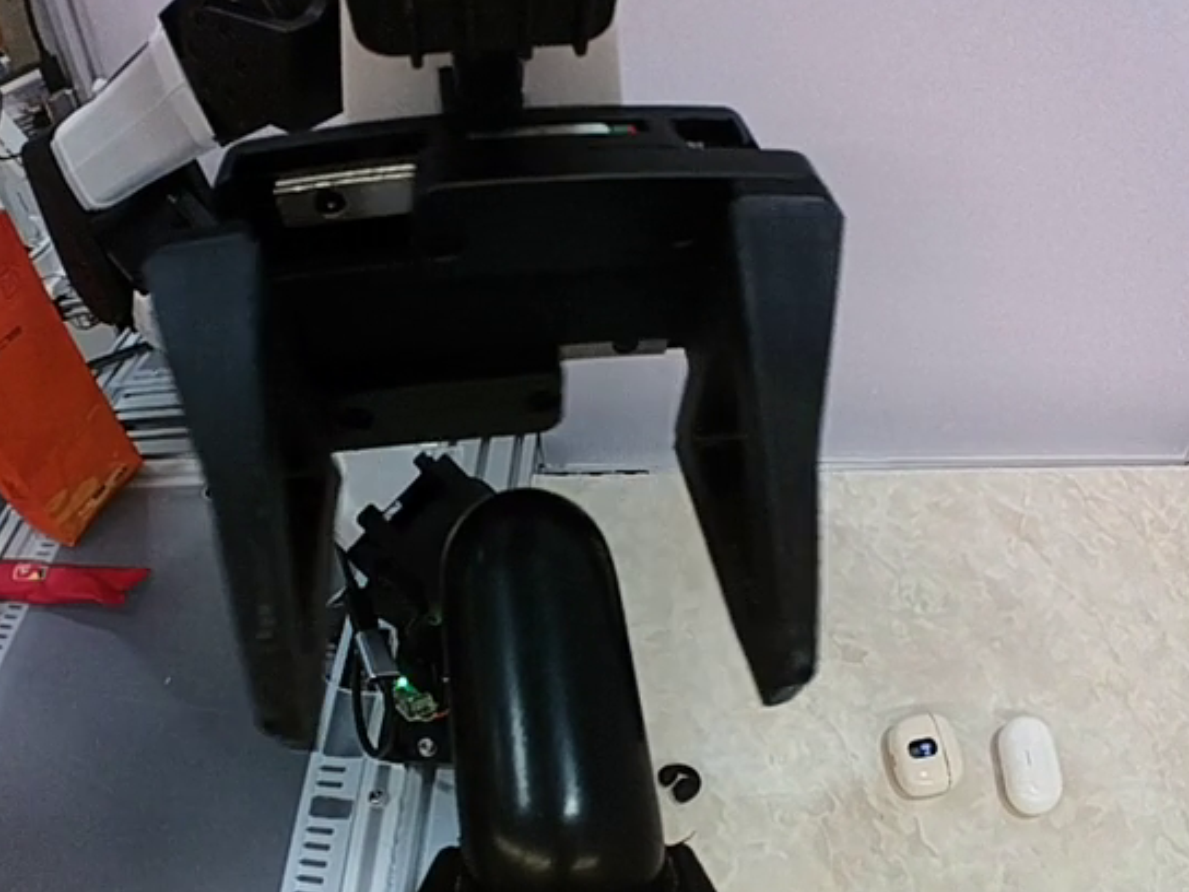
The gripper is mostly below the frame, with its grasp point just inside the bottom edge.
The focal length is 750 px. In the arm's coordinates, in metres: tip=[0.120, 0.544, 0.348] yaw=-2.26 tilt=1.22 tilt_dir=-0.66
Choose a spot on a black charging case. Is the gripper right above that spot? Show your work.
Black charging case: pixel (534, 698)
Going straight down, the gripper lands at: (564, 879)
Error right in the image ≈ -0.001 m
Error up in the image ≈ 0.014 m
Image right, in the arm's axes = (cos(yaw), sin(yaw)) = (cos(-2.26), sin(-2.26)) = (-0.636, -0.772)
Image up, in the arm's axes = (-sin(yaw), cos(yaw)) = (0.772, -0.636)
Move = error right × image right + error up × image up = -0.001 × (-0.636, -0.772) + 0.014 × (0.772, -0.636) = (0.011, -0.008) m
New position = tip + move = (0.120, 0.544) + (0.011, -0.008) = (0.131, 0.536) m
Length of the move = √(0.011² + (-0.008)²) = 0.014 m
Lined up (within 0.02 m)? 0.014 < 0.02, so yes
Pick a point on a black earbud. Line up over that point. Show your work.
Black earbud: pixel (678, 785)
Going straight down, the gripper lands at: (564, 879)
Error right in the image ≈ 0.043 m
Error up in the image ≈ 0.146 m
Image right, in the arm's axes = (cos(yaw), sin(yaw)) = (cos(-2.26), sin(-2.26)) = (-0.636, -0.772)
Image up, in the arm's axes = (-sin(yaw), cos(yaw)) = (0.772, -0.636)
Move = error right × image right + error up × image up = 0.043 × (-0.636, -0.772) + 0.146 × (0.772, -0.636) = (0.085, -0.126) m
New position = tip + move = (0.120, 0.544) + (0.085, -0.126) = (0.205, 0.418) m
Length of the move = √(0.085² + (-0.126)²) = 0.152 m
Lined up before the move (within 0.02 m)? 0.152 ≥ 0.02, so no
